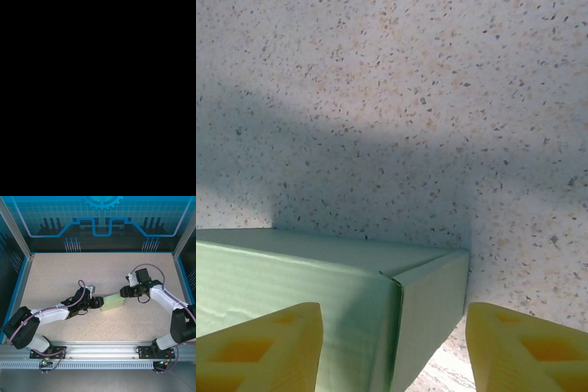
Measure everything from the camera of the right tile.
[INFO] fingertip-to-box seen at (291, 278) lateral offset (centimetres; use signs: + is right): -3.7
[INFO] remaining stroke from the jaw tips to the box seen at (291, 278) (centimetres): 2.2
